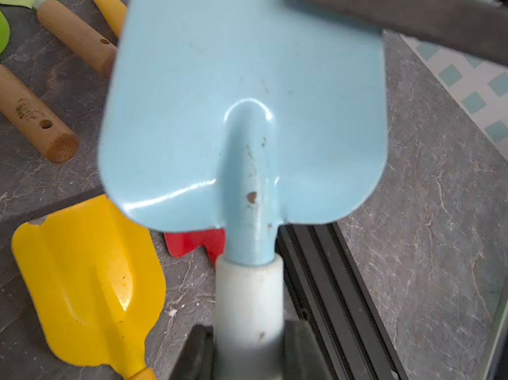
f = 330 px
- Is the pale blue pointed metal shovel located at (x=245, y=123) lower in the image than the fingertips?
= no
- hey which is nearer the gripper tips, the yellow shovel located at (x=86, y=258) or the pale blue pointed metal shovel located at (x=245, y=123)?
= pale blue pointed metal shovel
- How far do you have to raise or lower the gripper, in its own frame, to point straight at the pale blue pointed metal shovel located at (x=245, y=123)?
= 5.8 cm up
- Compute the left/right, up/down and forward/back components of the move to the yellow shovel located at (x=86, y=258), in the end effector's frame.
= 9.4 cm left; 5.1 cm down; 8.8 cm forward
